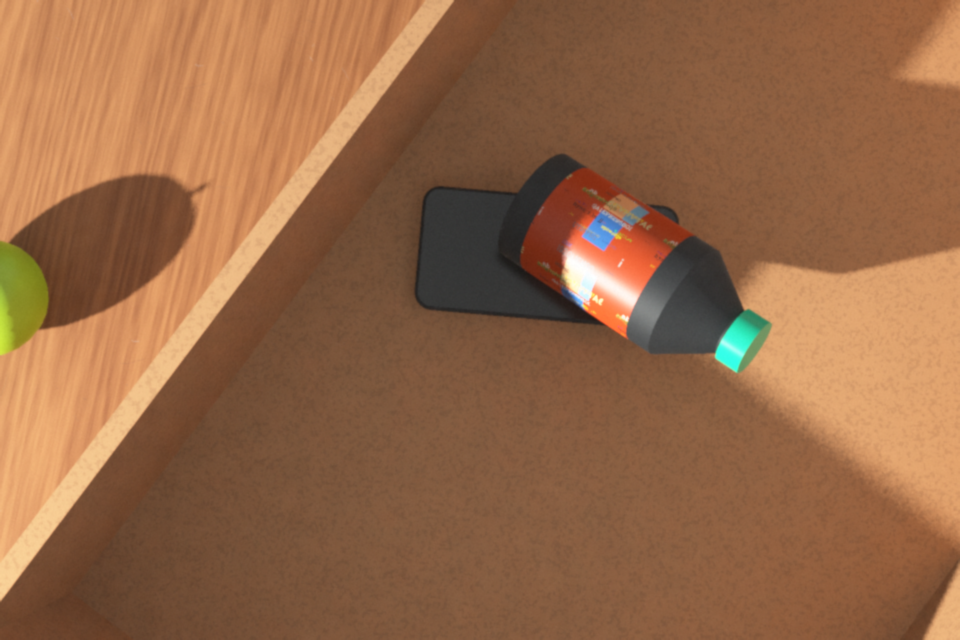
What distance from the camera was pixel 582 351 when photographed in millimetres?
826

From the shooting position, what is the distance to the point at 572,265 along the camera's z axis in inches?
29.58

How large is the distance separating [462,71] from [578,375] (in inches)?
7.09

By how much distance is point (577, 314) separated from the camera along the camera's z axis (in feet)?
2.685

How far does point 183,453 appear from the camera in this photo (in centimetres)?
82.3

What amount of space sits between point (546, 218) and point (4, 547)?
0.352 metres

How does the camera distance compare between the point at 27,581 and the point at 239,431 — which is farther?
the point at 239,431

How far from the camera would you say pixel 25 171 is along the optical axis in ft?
2.734

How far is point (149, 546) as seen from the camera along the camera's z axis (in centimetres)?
82.1

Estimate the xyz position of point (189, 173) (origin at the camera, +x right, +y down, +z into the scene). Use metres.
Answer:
(-0.162, -0.082, 0.833)

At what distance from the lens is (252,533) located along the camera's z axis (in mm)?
821

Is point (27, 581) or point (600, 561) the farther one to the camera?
point (600, 561)

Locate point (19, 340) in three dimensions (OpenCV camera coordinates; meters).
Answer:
(-0.245, 0.011, 0.793)

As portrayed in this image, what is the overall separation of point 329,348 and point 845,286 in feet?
0.945

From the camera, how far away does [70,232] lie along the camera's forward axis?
2.729 ft

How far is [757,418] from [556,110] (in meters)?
0.204

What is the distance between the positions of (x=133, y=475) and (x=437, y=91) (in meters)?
0.255

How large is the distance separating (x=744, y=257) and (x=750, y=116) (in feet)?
0.259

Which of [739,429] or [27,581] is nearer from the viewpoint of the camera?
[27,581]

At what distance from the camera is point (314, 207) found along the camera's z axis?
27.50 inches

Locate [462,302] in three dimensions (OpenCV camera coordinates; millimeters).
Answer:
(-10, -10, 819)
